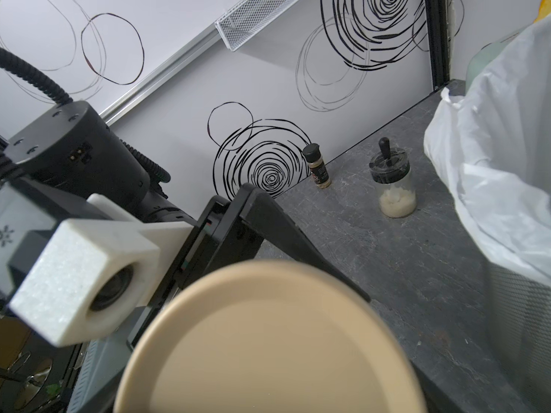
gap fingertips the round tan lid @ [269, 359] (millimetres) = 37
